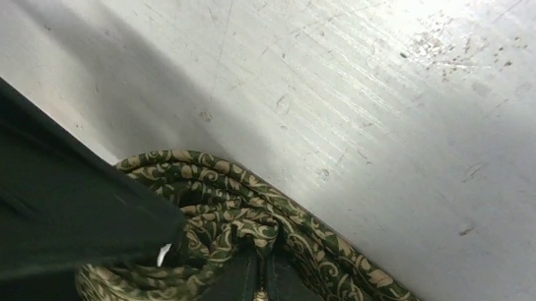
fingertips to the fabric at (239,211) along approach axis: 0.7 centimetres.
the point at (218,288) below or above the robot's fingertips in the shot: Below.
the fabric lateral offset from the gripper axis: 0.7 centimetres to the left.
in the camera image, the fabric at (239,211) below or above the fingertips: Above.
